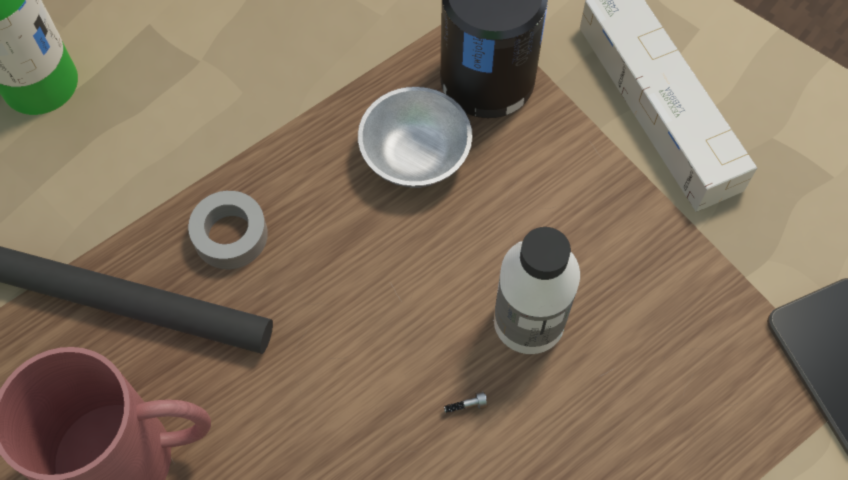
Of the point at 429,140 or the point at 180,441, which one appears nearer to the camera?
the point at 180,441

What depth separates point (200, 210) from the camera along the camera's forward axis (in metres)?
0.788

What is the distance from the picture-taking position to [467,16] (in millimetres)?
748

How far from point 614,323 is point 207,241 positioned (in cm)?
29.4

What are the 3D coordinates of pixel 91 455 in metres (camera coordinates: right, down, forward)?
(-0.221, 0.143, 0.728)

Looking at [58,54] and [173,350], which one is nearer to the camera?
[173,350]

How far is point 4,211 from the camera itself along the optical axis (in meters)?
0.810

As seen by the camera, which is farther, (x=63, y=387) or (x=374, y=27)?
(x=374, y=27)

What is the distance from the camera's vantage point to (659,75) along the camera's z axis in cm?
81.4

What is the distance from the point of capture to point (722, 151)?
2.581ft

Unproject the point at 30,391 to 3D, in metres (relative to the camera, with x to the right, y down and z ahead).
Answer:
(-0.238, 0.092, 0.662)

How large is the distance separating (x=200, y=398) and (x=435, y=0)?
372mm

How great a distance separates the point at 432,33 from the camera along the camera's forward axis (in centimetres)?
87.6

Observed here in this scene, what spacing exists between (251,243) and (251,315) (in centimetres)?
5.6

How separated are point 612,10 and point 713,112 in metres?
0.114

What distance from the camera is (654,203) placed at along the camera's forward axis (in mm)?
810

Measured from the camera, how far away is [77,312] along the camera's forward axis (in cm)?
77.5
